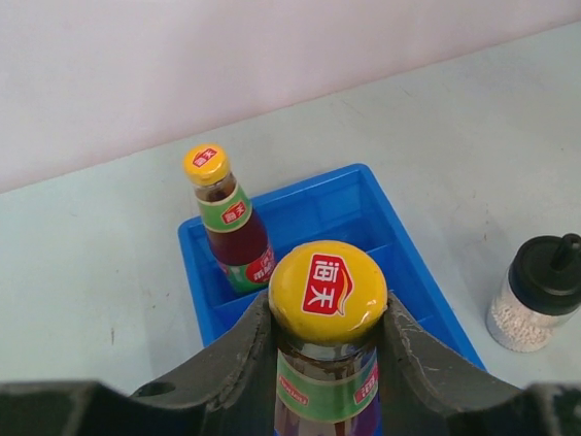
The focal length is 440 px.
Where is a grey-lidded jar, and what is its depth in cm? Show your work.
Position in the image: (549, 280)
Edge pixels: (509, 266), (572, 315)
Apparent size = √((572 - 509)² + (315 - 266)²) = 80 px
Actual size ≈ 6.0 cm
Distance from the camera = focal length × actual size / apparent size = 440 × 6.0 / 80 = 33.0 cm
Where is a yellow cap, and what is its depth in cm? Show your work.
Position in the image: (328, 286)
Edge pixels: (269, 292), (386, 292)
Apparent size = 386 - 269 = 117 px
Actual size ≈ 3.2 cm
Distance from the camera = focal length × actual size / apparent size = 440 × 3.2 / 117 = 12.0 cm
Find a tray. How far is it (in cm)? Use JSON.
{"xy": [334, 206], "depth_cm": 48.0}
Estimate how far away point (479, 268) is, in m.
0.475
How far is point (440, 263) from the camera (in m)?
0.481
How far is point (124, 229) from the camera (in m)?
0.540
